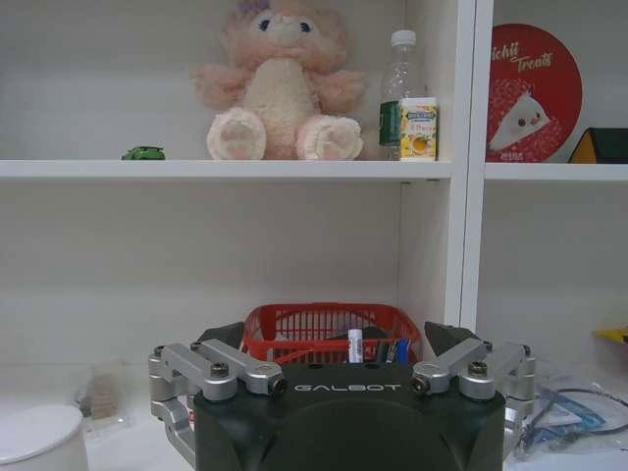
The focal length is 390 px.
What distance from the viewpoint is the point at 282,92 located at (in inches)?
20.85

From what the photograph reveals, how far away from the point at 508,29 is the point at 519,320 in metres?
0.489

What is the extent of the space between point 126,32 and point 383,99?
446 mm

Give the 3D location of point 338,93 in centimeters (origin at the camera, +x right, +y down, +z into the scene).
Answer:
(3.4, -21.0, 55.1)

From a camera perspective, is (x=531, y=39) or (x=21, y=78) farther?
(x=21, y=78)

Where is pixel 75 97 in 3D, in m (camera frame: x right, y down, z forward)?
(-0.403, -0.242, 0.648)

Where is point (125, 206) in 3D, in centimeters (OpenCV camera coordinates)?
(-32.8, -6.0, 66.9)

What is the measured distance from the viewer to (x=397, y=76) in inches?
20.31

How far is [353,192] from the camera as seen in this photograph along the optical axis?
2.209ft

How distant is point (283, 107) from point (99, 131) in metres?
0.349

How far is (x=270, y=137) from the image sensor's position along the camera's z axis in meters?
0.524

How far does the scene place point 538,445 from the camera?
1.474 ft

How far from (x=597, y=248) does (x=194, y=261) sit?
2.373ft

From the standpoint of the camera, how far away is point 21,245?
0.676m

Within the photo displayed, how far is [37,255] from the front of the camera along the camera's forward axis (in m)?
0.678

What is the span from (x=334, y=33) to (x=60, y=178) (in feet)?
1.401

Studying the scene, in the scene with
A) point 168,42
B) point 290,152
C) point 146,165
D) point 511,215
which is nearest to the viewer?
point 146,165

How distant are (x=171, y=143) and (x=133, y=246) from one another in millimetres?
192

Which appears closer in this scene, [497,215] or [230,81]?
[230,81]

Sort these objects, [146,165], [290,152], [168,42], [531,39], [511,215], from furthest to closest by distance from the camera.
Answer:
[511,215] > [168,42] > [531,39] > [290,152] > [146,165]

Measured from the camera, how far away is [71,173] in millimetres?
430

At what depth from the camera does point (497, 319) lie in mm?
707

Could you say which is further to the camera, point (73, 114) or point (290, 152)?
point (73, 114)
